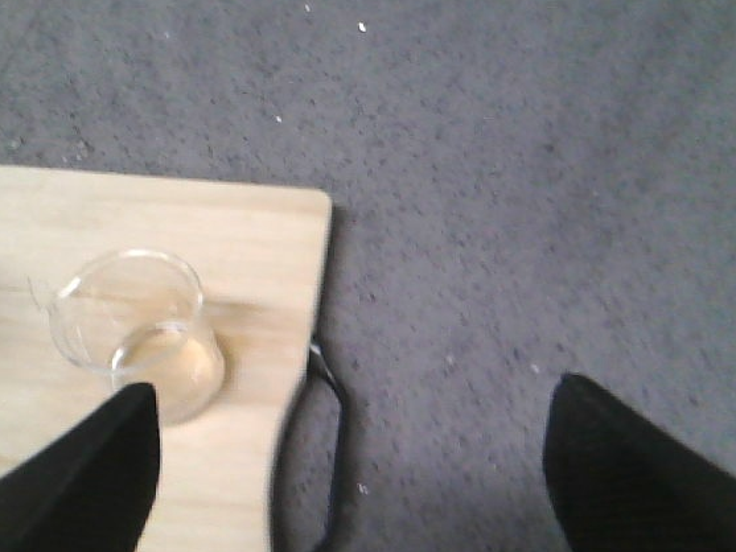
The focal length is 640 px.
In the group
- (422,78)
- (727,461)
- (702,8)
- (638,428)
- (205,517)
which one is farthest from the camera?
(702,8)

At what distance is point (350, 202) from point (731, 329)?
0.19m

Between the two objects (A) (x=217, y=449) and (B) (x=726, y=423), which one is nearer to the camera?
(A) (x=217, y=449)

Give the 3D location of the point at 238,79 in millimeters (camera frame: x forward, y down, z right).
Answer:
(391, -120, -79)

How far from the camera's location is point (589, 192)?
34.7 cm

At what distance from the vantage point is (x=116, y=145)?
357mm

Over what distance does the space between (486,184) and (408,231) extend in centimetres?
5.4

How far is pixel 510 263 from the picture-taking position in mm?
320

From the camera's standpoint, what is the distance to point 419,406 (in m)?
0.28

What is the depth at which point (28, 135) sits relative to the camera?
14.20 inches

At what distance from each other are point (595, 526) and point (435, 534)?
0.16 metres

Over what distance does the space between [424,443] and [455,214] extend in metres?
0.12

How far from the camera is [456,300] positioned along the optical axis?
1.010ft

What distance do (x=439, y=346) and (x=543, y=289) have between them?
6.0 cm

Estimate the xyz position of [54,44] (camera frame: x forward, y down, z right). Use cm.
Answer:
(40.5, -14.7, -19.8)

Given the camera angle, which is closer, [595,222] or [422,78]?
[595,222]

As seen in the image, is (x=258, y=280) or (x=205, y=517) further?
(x=258, y=280)

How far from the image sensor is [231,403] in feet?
0.85

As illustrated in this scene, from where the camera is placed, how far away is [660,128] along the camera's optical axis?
1.227 ft

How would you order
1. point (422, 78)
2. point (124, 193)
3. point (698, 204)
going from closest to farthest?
point (124, 193), point (698, 204), point (422, 78)

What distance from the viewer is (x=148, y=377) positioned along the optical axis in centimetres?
24.9

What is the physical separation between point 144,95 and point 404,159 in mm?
160

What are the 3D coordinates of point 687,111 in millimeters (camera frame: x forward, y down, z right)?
(382, -97, 188)
